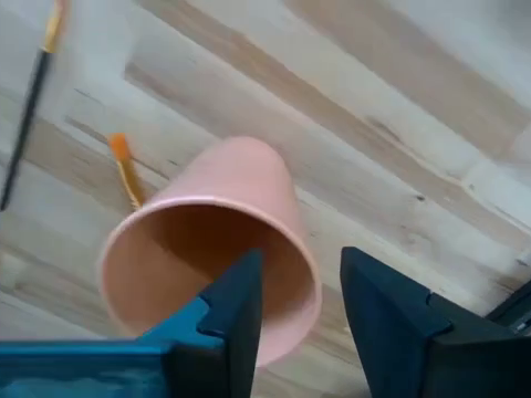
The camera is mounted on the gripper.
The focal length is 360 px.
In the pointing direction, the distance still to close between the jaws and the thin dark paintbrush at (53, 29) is 12.7 centimeters.
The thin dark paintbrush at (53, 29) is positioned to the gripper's left.
